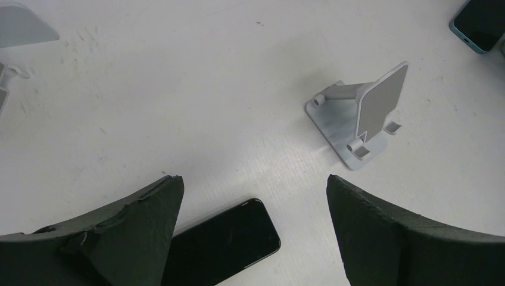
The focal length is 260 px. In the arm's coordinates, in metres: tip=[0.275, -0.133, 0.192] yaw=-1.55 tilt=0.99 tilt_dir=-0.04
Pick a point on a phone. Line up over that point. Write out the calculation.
Phone: pixel (234, 239)
Spot straight below the gripper: (243, 176)
Gap right in the picture ≈ -0.010 m
Gap up in the picture ≈ -0.075 m
Picture right, in the arm's axes = (cos(yaw), sin(yaw)) = (cos(-1.55), sin(-1.55)) = (0.021, -1.000)
Picture up, in the arm's axes = (-sin(yaw), cos(yaw)) = (1.000, 0.021)
Move = gap right × picture right + gap up × picture up = -0.010 × (0.021, -1.000) + (-0.075) × (1.000, 0.021) = (-0.075, 0.008) m
Target = tip + move = (0.275, -0.133) + (-0.075, 0.008) = (0.200, -0.125) m
Length of the move = √((-0.075)² + 0.008²) = 0.075 m
Lined up already (within 0.02 m)? 0.075 ≥ 0.02, so no
